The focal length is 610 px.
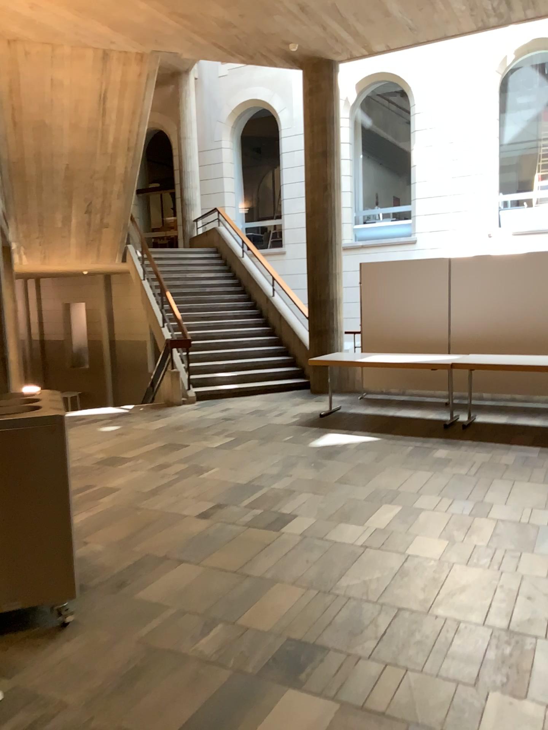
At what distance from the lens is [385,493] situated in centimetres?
446

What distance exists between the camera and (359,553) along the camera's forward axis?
3.50 metres

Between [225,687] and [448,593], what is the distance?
1250 mm

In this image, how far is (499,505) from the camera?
4.14 meters

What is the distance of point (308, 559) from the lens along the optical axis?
3447mm

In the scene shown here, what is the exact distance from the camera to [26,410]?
118 inches

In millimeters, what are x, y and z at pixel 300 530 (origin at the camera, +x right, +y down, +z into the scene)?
(171, 1104, 3855)

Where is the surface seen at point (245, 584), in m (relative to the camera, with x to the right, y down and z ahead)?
(-0.14, 1.19, 3.17)

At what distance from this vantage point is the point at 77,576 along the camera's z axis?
3.31 meters

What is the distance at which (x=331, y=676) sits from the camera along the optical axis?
240 cm

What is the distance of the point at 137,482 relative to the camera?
16.2 feet

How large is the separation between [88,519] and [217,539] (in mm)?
1000

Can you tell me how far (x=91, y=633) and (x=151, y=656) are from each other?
358mm

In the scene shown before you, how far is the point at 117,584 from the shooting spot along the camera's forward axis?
10.5 feet

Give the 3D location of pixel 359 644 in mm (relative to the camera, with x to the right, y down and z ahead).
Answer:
(373, 1237, 2604)
